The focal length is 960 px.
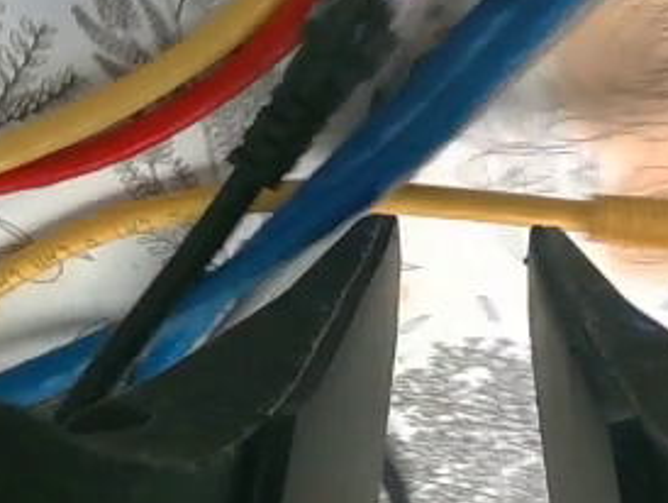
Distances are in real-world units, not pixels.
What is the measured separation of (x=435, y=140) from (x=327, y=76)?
2.4cm

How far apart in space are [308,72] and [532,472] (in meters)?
0.140

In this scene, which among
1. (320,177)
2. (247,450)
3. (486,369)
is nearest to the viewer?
(247,450)

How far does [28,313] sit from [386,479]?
0.096m

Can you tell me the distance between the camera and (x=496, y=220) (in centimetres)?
18.7

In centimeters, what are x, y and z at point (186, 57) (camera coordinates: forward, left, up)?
(16.2, 2.4, 3.2)

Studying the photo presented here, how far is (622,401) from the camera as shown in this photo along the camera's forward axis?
79 mm

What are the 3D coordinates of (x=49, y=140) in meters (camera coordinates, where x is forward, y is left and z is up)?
(0.172, 0.049, 0.020)

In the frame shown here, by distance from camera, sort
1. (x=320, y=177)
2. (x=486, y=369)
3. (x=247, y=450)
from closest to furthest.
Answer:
(x=247, y=450) → (x=320, y=177) → (x=486, y=369)

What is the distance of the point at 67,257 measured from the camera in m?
0.195

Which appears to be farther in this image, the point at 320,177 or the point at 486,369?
the point at 486,369

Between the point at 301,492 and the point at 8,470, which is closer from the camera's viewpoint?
the point at 8,470

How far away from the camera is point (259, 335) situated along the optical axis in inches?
3.96

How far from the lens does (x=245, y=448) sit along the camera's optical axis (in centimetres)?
6.8

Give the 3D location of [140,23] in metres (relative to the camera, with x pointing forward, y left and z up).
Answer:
(0.161, 0.032, 0.038)

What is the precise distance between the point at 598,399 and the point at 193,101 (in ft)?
0.349

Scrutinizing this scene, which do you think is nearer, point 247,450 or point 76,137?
point 247,450

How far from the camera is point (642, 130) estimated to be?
0.574 feet

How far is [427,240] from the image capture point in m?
0.194

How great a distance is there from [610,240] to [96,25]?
0.351ft

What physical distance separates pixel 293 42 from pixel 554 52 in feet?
0.150

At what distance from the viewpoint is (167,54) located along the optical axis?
0.533ft

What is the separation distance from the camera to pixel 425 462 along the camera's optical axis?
243mm
